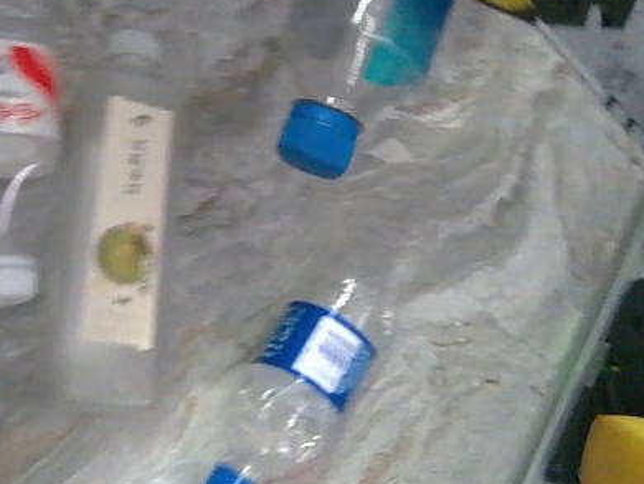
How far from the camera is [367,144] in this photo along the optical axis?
0.465m

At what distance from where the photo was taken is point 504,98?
553 millimetres

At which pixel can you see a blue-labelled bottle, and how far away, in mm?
[299,389], 331 mm

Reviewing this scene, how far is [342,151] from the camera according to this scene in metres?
0.259

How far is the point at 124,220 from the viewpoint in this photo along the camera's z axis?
0.987ft

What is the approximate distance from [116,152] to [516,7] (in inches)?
7.89

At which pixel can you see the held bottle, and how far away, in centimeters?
(382,7), 25.4 centimeters

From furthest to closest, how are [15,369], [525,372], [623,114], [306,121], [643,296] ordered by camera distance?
1. [623,114]
2. [643,296]
3. [525,372]
4. [15,369]
5. [306,121]

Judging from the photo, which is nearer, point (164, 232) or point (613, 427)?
point (613, 427)

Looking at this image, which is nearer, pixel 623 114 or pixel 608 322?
pixel 608 322

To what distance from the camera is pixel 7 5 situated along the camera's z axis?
29.6 centimetres

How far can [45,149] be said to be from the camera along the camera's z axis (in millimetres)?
292

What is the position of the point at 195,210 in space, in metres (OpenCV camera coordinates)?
(-0.076, -0.019, 0.385)

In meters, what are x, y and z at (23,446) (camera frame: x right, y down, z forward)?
(-0.145, 0.100, 0.306)

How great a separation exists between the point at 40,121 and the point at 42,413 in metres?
0.145

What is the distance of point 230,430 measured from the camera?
0.353 m

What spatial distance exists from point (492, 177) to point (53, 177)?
0.342m

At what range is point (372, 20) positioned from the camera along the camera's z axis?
253 millimetres

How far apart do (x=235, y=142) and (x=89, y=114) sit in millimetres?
117
